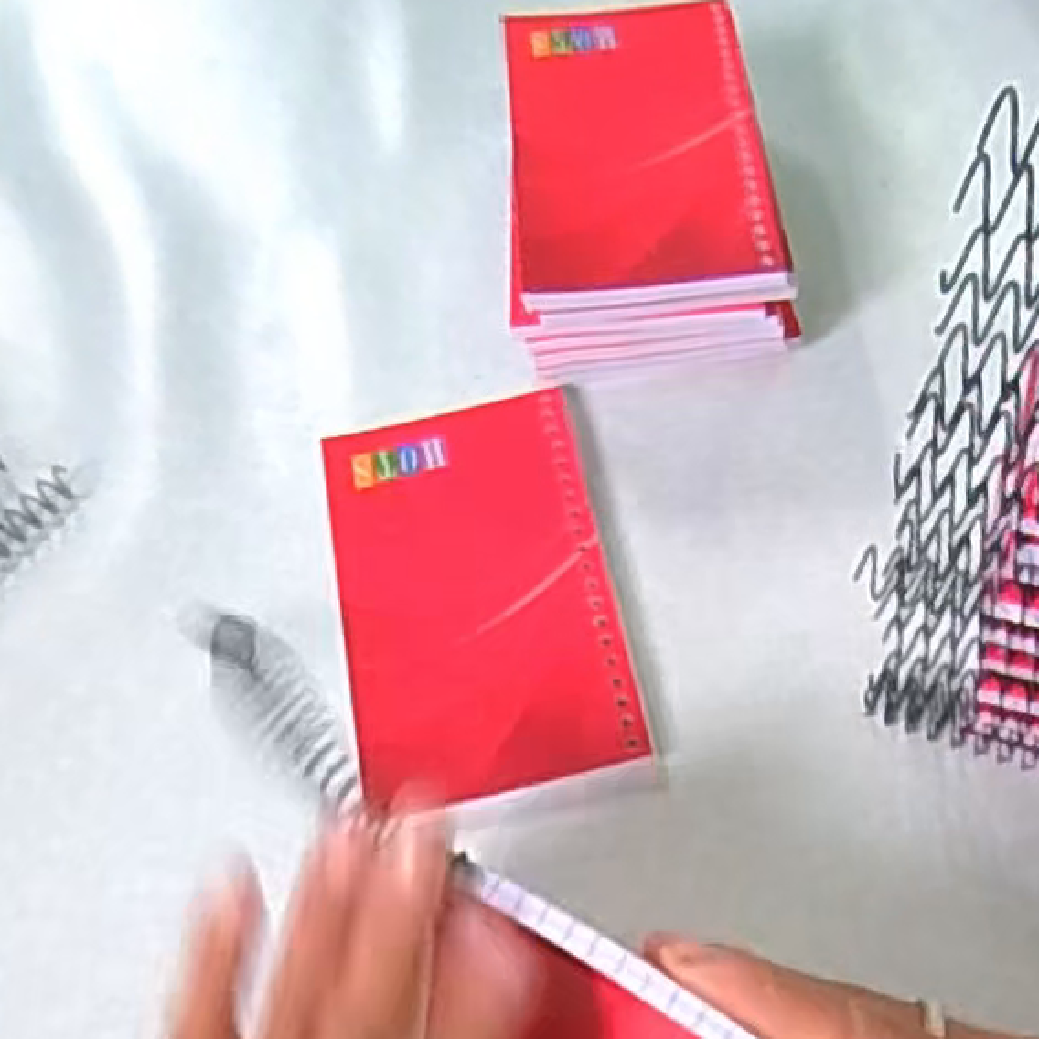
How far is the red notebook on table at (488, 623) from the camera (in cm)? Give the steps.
Edge pixels: (431, 415), (515, 793)
Physical span ~ 11.6 cm
Span in pixels = sqrt((515 - 431)**2 + (793 - 415)**2) = 387 px
Focal length ~ 1300 px
Distance from the camera = focal length * physical span / span in pixels = 1300 * 11.6 / 387 = 39.0 cm
